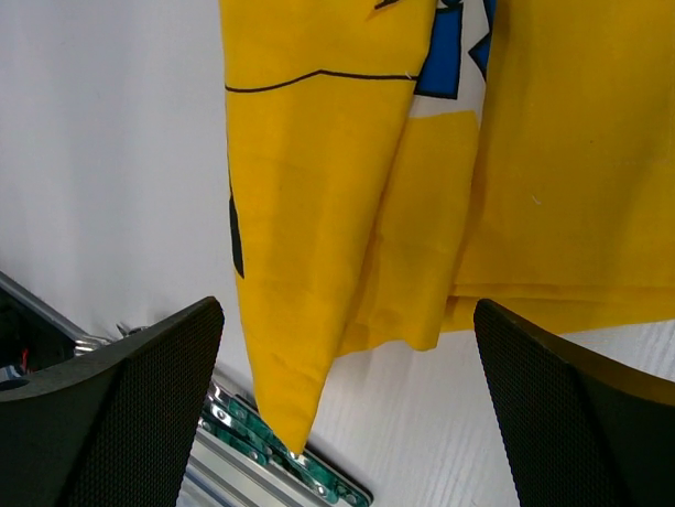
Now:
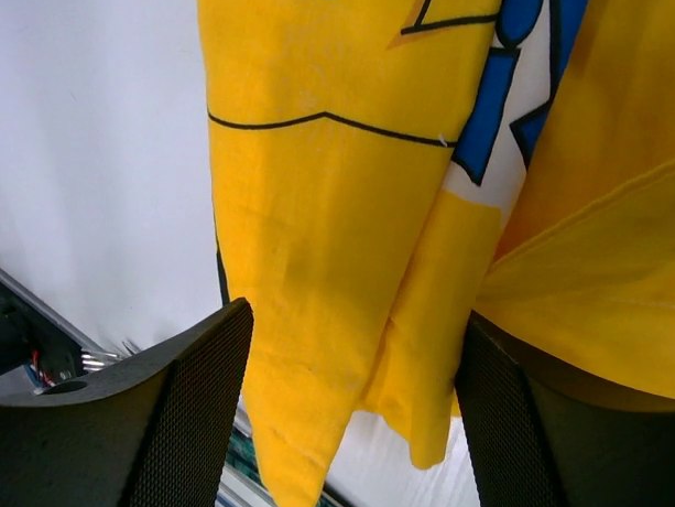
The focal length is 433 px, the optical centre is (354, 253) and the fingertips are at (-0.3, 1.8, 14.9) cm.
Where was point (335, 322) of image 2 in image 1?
[327, 240]
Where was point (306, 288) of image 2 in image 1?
[304, 215]
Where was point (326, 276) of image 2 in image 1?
[320, 200]
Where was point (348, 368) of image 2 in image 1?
[340, 280]
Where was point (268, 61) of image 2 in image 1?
[276, 41]
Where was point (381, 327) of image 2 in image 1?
[367, 236]
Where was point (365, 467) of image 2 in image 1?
[351, 419]
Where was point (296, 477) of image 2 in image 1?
[294, 398]
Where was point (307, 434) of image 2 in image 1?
[305, 352]
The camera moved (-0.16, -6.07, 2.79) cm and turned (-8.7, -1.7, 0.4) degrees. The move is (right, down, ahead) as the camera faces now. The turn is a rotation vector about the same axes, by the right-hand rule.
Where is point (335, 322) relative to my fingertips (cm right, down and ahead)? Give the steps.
Match in image 1: (327, 240)
Lens distortion: small
Corrected for the turn = (327, 240) rotated by (8.7, 1.7, -0.4) degrees = (339, 174)
Parallax in y = 174 - 322 = -148 px
Pixels from centre = 174 - 253 = -79 px
Depth = (focal length · move down - pixels from centre · move ahead) / parallax = (433 · (-6.07) - (-79) · 2.79) / (-148) = (-2628.31 - (-220.41)) / (-148) = -2407.9 / (-148) = 16.3 cm
Right of the camera = (x - centre x) · depth / focal length = (335 - 354) · 16.3 / 433 = -0.7 cm
Down from the camera = (y - centre y) · depth / focal length = (322 - 253) · 16.3 / 433 = 2.6 cm
From the fingertips = (right, down, depth) - fingertips = (-0.7, 2.6, 16.3) - (-0.3, 1.8, 14.9) = (-0.4, 0.8, 1.4) cm
Between the fingers? maybe
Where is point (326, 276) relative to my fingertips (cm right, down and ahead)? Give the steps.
Match in image 1: (320, 200)
Lens distortion: small
Corrected for the turn = (320, 200) rotated by (8.7, 1.7, -0.4) degrees = (331, 132)
Parallax in y = 132 - 276 = -144 px
Pixels from centre = 132 - 253 = -121 px
Depth = (focal length · move down - pixels from centre · move ahead) / parallax = (433 · (-6.07) - (-121) · 2.79) / (-144) = (-2628.31 - (-337.59)) / (-144) = -2290.72 / (-144) = 15.9 cm
Right of the camera = (x - centre x) · depth / focal length = (326 - 354) · 15.9 / 433 = -1.0 cm
Down from the camera = (y - centre y) · depth / focal length = (276 - 253) · 15.9 / 433 = 0.8 cm
From the fingertips = (right, down, depth) - fingertips = (-1.0, 0.8, 15.9) - (-0.3, 1.8, 14.9) = (-0.7, -1.0, 1.0) cm
Between the fingers? maybe
